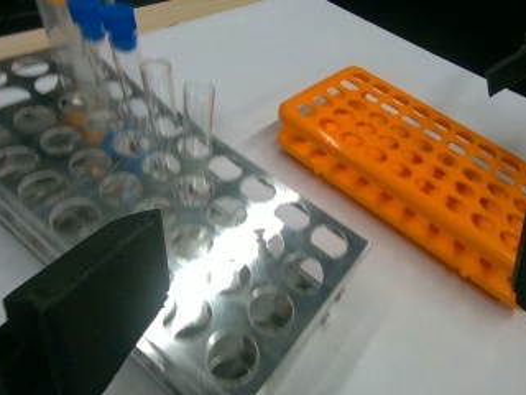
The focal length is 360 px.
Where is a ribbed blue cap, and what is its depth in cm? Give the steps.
Position in the image: (117, 18)
Edge pixels: (104, 27), (135, 27)
Size in the image = 135 - 104 = 31 px
Real size ~ 1.5 cm
Depth = focal length * real size / size in the image = 360 * 1.5 / 31 = 17.4 cm
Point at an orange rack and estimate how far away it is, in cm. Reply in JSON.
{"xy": [444, 185], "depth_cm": 26.7}
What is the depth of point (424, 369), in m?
0.222
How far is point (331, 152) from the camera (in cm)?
27.6
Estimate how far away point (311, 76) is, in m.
0.423
